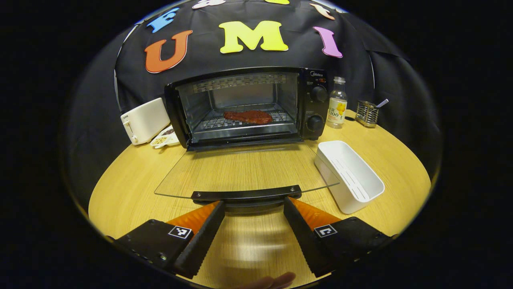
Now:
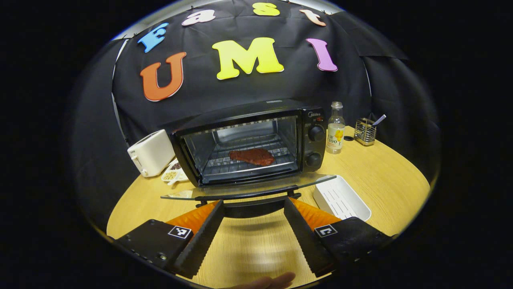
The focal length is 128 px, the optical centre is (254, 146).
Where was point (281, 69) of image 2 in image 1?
[285, 48]
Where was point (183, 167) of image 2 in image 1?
[173, 125]
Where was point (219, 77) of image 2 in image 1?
[222, 51]
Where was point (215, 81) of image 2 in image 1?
[218, 54]
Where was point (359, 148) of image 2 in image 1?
[360, 128]
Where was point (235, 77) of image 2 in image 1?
[238, 52]
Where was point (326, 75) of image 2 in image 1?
[331, 60]
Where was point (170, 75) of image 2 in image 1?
[174, 50]
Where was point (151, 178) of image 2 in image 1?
[140, 145]
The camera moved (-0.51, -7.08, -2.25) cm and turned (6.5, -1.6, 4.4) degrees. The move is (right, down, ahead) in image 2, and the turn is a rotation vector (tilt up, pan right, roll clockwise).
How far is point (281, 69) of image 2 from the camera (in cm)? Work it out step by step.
Same point in image 1: (285, 48)
Lens distortion: too large to triangulate
Depth by eye ≈ 50.1 cm
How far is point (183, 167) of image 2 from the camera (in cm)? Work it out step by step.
Same point in image 1: (173, 125)
Lens distortion: too large to triangulate
Depth by eye ≈ 26.0 cm
